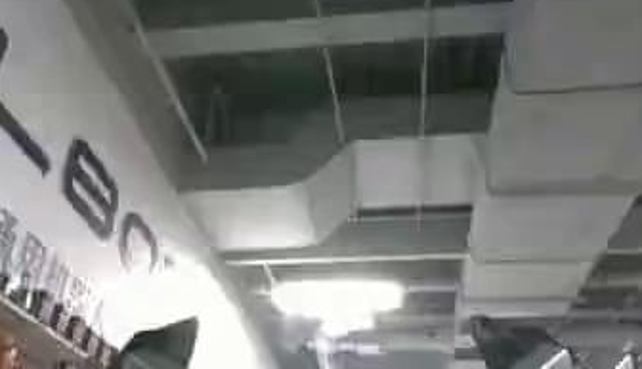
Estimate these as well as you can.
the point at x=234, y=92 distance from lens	2532 millimetres
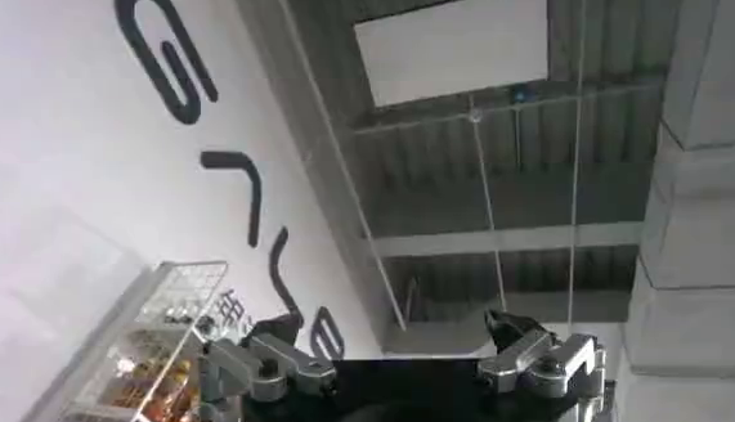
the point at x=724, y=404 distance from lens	2047 millimetres
